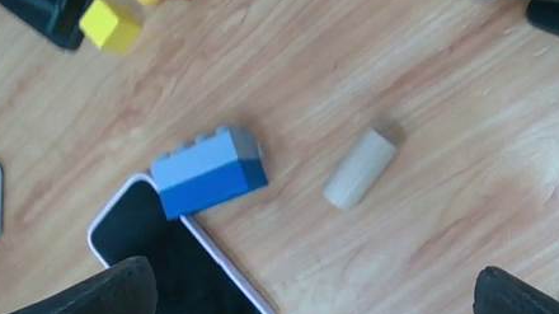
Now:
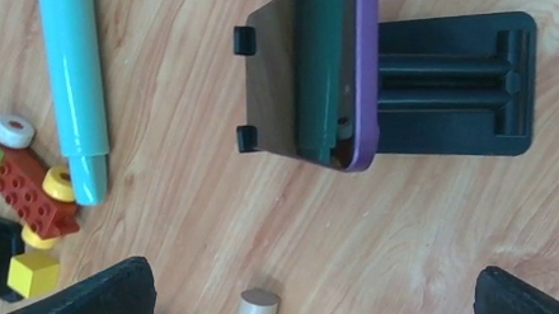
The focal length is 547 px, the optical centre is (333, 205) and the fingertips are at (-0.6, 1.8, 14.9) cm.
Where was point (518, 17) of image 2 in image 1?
out of view
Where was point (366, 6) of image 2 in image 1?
out of view
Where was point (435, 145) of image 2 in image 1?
out of view
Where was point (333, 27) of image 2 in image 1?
out of view
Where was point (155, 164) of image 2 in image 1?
out of view
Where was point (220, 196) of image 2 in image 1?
[377, 23]
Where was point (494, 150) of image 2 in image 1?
out of view
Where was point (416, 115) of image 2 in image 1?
out of view
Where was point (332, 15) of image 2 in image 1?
out of view
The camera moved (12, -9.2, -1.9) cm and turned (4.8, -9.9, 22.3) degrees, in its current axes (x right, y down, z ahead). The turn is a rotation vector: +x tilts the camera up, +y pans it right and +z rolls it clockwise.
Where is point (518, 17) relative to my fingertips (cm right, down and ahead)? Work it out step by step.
Match in image 1: out of view, so can't triangulate
Depth ≈ 25.8 cm
Right of the camera = (x - centre x) × depth / focal length = (518 - 333) × 25.8 / 547 = 8.7 cm
Down from the camera = (y - centre y) × depth / focal length = (17 - 205) × 25.8 / 547 = -8.9 cm
Offset = (right, down, depth) - fingertips = (8.7, -8.9, 25.8) - (-0.6, 1.8, 14.9) = (9.3, -10.7, 10.9) cm
If I closed now, would that point be between the fingertips? no
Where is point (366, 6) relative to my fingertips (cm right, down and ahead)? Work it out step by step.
Match in image 1: out of view, so can't triangulate
Depth ≈ 16.8 cm
Right of the camera = (x - centre x) × depth / focal length = (366 - 333) × 16.8 / 547 = 1.0 cm
Down from the camera = (y - centre y) × depth / focal length = (6 - 205) × 16.8 / 547 = -6.1 cm
Offset = (right, down, depth) - fingertips = (1.0, -6.1, 16.8) - (-0.6, 1.8, 14.9) = (1.6, -7.9, 1.9) cm
If I closed now, would that point be between the fingertips? no
